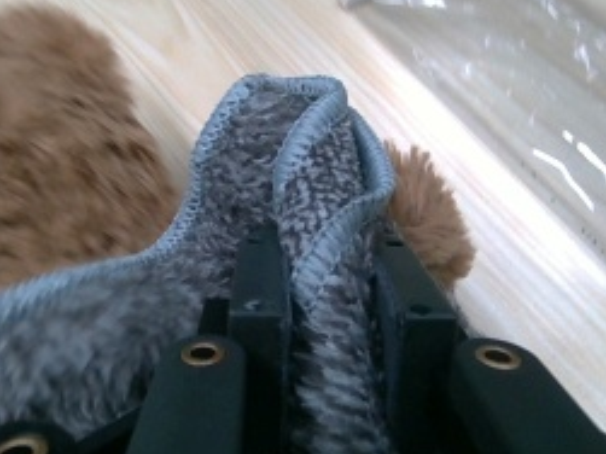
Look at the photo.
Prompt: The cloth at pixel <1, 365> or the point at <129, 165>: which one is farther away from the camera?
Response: the point at <129, 165>

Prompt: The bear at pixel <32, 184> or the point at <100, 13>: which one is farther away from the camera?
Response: the point at <100, 13>

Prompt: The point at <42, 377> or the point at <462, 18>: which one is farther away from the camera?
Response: the point at <462, 18>

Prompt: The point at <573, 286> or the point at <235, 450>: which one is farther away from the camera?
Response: the point at <573, 286>

